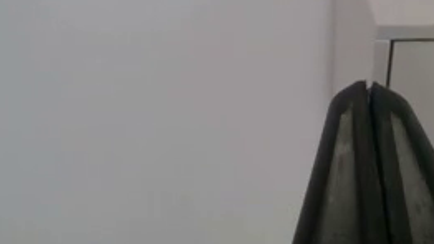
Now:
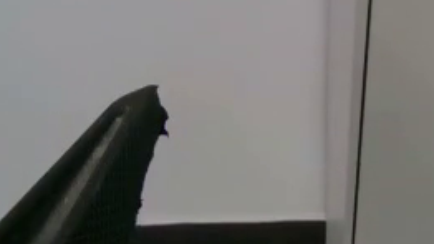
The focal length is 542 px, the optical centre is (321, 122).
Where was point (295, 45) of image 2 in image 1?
[298, 156]
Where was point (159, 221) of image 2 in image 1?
out of view
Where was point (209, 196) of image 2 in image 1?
out of view
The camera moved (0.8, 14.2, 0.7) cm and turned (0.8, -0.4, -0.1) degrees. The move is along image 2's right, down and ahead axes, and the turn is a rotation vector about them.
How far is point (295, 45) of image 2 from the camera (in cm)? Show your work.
Match in image 1: (298, 156)
Lens distortion: small
With the camera's turn undone = (298, 156) rotated by (-0.8, 0.4, 0.1) degrees = (302, 164)
Parallax in y = 164 - 45 = 119 px
Pixels from centre = 164 - 122 = 42 px
Depth = (focal length * move down - pixels from centre * move ahead) / parallax = (542 * 14.2 - 42 * 0.7) / 119 = (7696.4 - 29.4) / 119 = 7667 / 119 = 64.4 cm
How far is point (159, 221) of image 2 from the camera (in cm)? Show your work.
Match in image 1: out of view, so can't triangulate
Depth by eye: about 79.4 cm
